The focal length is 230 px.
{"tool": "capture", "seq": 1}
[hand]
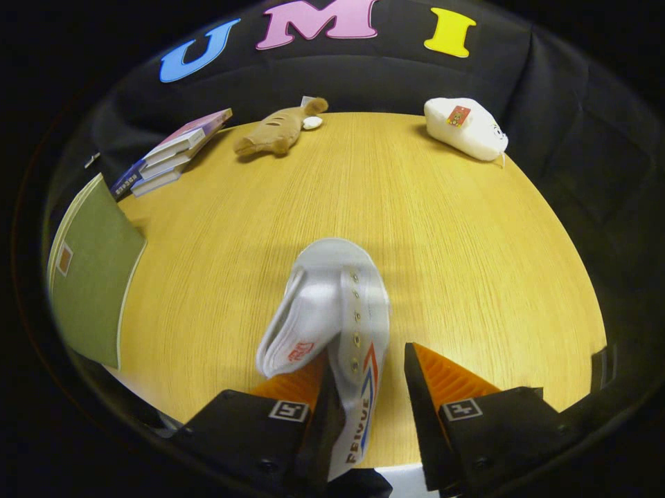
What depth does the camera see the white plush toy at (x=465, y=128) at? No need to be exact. 286 millimetres
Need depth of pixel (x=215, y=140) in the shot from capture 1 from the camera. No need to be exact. 539 millimetres
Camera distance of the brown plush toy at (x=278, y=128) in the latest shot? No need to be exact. 373 millimetres
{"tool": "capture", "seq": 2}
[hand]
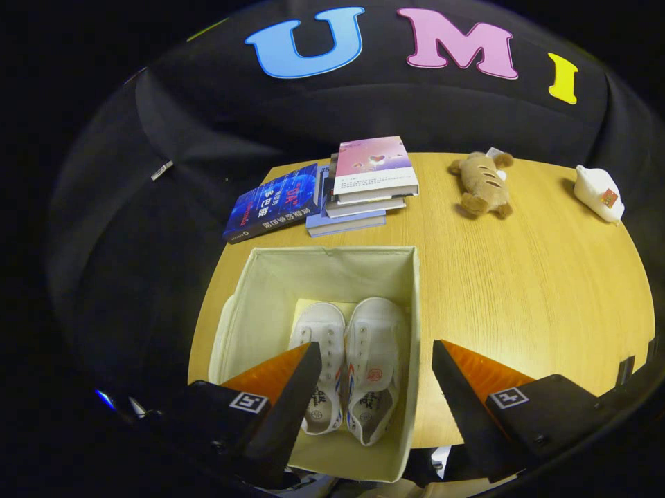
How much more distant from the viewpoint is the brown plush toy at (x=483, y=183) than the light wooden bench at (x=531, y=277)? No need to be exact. 91 millimetres
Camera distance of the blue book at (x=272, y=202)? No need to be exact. 508 millimetres
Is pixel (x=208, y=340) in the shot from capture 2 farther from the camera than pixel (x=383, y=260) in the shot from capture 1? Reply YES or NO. YES
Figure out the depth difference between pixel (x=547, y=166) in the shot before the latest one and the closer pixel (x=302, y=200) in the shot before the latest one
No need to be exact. 154 millimetres
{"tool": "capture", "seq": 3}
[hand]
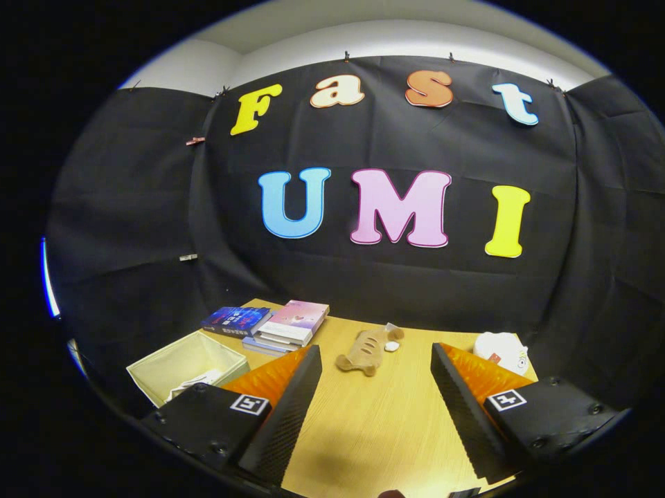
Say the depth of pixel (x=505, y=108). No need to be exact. 513 millimetres
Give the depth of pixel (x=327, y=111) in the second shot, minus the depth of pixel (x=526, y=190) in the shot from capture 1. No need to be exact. 291 millimetres
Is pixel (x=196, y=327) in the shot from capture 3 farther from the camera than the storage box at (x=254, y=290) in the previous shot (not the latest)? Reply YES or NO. YES
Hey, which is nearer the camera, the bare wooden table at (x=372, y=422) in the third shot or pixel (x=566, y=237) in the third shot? the bare wooden table at (x=372, y=422) in the third shot
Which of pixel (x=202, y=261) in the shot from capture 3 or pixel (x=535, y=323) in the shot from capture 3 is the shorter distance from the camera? pixel (x=535, y=323) in the shot from capture 3
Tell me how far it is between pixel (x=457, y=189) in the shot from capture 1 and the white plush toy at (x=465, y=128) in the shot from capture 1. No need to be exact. 144 millimetres
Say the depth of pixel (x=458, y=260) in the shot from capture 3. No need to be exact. 720 millimetres
